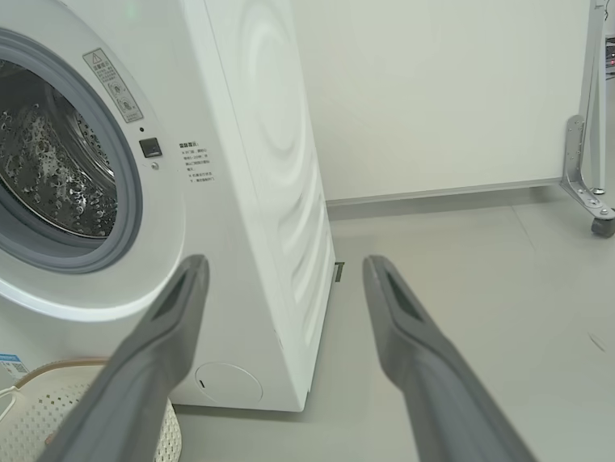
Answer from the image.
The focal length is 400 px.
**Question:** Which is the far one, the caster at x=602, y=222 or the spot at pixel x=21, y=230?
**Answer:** caster at x=602, y=222

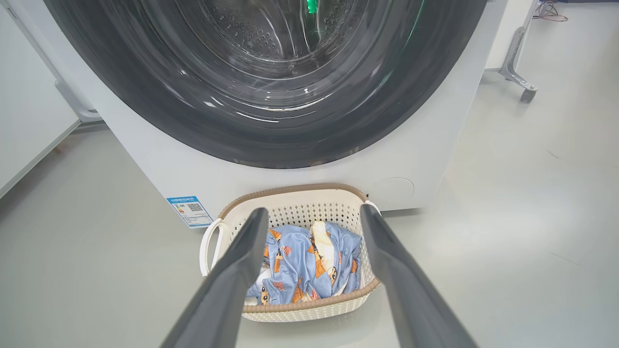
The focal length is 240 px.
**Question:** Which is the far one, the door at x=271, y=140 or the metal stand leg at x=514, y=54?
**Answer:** metal stand leg

